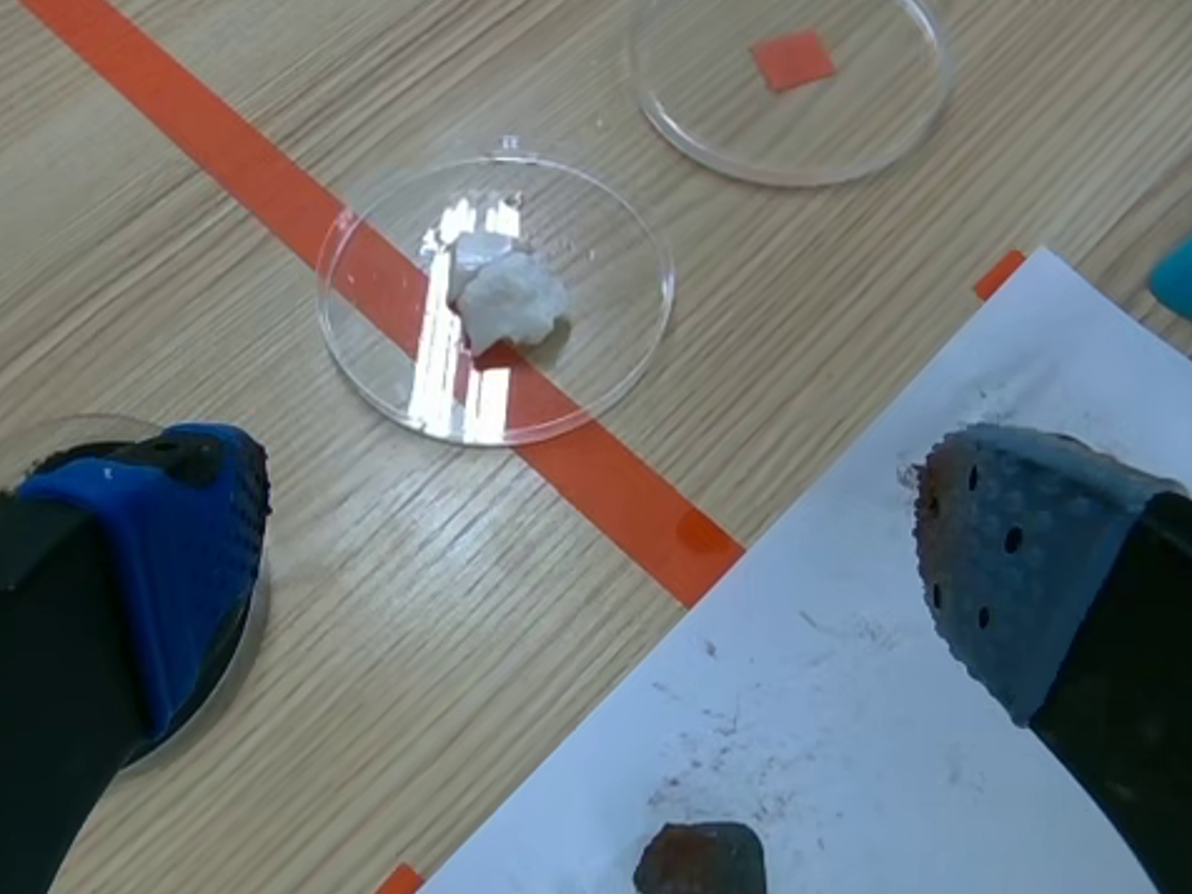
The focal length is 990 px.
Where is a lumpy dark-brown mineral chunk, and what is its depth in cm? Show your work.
Pixel: (699, 870)
Edges: (642, 892), (765, 892)
Size in pixels = 765 − 642 = 123 px
True size ≈ 2.3 cm
Distance from the camera = focal length × true size ÷ size in pixels = 990 × 2.3 ÷ 123 = 18.5 cm
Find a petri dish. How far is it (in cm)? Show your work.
Pixel: (709, 18)
Edges: (632, 68), (952, 68)
Size in pixels = 952 − 632 = 320 px
True size ≈ 9.3 cm
Distance from the camera = focal length × true size ÷ size in pixels = 990 × 9.3 ÷ 320 = 28.8 cm
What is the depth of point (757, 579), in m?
0.23
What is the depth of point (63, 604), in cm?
8.5
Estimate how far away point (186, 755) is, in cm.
21.5
